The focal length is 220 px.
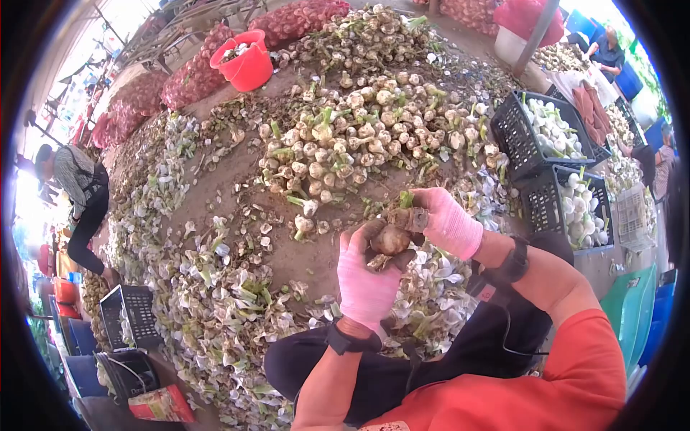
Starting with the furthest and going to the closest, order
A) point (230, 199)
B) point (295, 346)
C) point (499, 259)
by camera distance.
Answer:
1. point (230, 199)
2. point (295, 346)
3. point (499, 259)

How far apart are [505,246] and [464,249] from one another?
58mm

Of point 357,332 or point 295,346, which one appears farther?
point 295,346

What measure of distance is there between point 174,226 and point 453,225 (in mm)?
1088

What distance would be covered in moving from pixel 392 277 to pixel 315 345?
7.33 inches

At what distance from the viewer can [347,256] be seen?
0.265 metres

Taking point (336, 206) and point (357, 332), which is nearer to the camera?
point (357, 332)

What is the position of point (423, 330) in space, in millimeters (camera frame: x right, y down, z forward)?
(211, 326, 521)

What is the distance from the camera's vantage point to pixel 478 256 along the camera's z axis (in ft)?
0.784

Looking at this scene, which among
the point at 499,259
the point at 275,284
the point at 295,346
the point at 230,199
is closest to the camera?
the point at 499,259

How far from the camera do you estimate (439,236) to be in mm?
239

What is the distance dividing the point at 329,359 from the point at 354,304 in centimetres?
8.7

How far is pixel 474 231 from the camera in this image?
0.231m

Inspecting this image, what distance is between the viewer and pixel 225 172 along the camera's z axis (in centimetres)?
83.9

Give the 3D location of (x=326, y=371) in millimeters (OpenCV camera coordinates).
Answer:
(-26, 205, 231)

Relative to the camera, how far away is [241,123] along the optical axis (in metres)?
0.884

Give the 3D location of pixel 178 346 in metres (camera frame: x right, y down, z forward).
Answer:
(-0.681, 0.543, 0.569)

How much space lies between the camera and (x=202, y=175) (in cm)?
84.5

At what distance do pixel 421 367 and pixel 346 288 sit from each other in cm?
29.8

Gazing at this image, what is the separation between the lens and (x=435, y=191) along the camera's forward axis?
260mm

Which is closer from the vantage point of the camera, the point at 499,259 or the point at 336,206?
the point at 499,259

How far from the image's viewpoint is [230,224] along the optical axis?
771 millimetres

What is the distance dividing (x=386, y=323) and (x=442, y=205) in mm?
470
